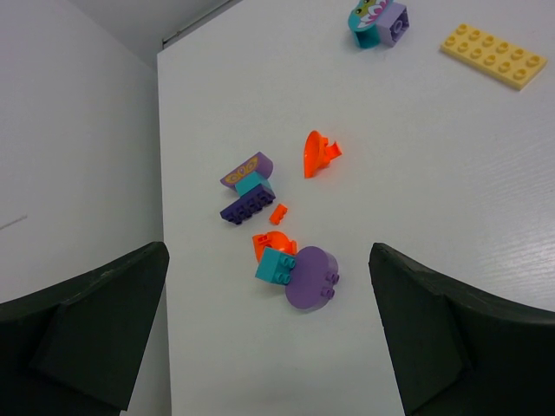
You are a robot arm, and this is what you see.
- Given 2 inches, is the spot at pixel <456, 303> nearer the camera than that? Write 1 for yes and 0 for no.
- 0
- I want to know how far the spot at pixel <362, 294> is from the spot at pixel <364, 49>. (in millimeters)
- I get 296 millimeters.
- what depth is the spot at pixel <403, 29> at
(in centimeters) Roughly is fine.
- Maybe 40 centimeters.
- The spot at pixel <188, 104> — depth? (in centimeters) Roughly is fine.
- Roughly 55 centimeters.
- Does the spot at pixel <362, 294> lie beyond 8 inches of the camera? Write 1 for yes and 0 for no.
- 1
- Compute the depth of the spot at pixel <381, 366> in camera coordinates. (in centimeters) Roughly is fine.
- Its depth is about 32 centimeters.
